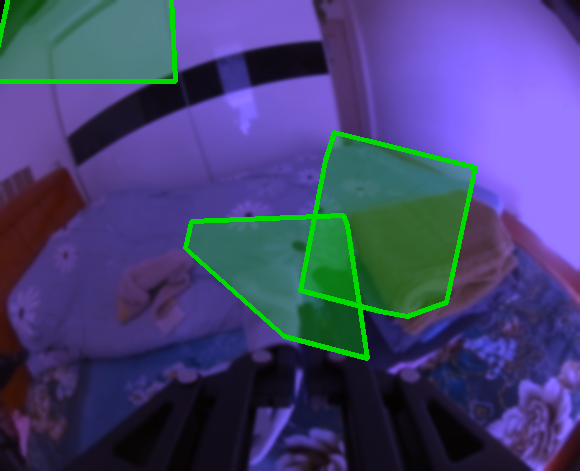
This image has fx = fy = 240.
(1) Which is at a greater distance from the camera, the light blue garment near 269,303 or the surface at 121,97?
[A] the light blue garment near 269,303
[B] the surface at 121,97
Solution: [B] the surface at 121,97
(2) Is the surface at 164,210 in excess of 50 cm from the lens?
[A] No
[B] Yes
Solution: [B] Yes
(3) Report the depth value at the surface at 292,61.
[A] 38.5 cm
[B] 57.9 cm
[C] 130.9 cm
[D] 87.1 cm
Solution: [C] 130.9 cm
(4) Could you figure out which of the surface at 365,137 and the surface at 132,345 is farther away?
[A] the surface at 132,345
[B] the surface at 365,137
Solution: [B] the surface at 365,137
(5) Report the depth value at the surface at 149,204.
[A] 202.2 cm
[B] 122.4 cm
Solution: [B] 122.4 cm
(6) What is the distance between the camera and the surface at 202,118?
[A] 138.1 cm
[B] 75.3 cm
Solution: [A] 138.1 cm
